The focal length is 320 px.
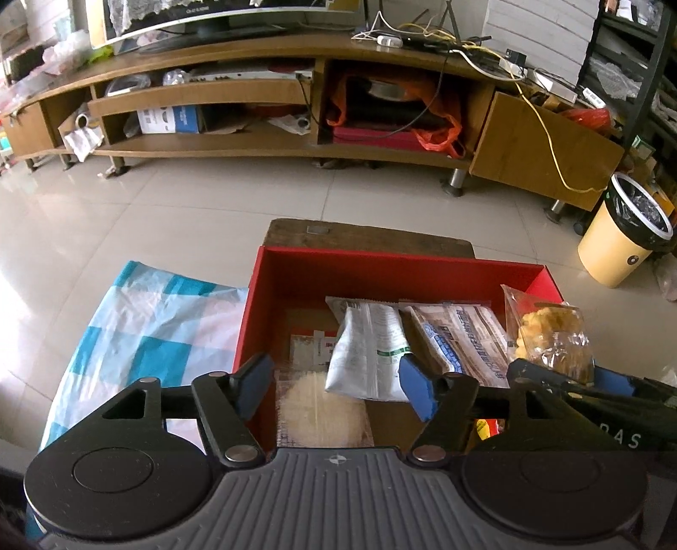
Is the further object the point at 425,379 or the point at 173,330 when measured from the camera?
the point at 173,330

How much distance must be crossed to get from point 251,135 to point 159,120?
31.7 centimetres

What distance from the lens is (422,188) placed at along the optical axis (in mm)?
889

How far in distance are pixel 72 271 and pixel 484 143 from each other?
1.096 m

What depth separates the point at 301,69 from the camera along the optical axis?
61.6cm

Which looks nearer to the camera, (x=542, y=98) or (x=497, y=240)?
(x=542, y=98)

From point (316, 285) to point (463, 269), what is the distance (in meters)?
0.137

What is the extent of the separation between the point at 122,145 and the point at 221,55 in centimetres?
48.5

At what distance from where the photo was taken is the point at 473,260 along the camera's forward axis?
0.909ft

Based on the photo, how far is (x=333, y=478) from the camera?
5.2 centimetres

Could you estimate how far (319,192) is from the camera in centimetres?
83.9

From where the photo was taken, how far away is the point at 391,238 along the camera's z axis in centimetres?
40.3

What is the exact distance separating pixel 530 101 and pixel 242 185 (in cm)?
78.4

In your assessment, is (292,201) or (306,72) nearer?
(306,72)

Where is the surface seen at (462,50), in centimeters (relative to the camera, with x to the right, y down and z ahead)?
(30.8, -56.6, 61.0)

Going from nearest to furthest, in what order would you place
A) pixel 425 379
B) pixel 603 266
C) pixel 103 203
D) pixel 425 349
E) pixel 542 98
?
pixel 425 379 → pixel 425 349 → pixel 542 98 → pixel 603 266 → pixel 103 203

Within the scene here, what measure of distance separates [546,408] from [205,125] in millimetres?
966

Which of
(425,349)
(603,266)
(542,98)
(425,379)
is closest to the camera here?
(425,379)

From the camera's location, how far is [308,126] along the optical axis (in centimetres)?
81.1

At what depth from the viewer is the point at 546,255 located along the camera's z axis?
0.771 metres

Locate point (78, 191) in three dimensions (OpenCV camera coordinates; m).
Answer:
(-0.933, -0.313, 0.834)

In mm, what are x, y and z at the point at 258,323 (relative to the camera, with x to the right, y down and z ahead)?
(-61, 37, 236)

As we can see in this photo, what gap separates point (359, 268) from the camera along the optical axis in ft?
0.911
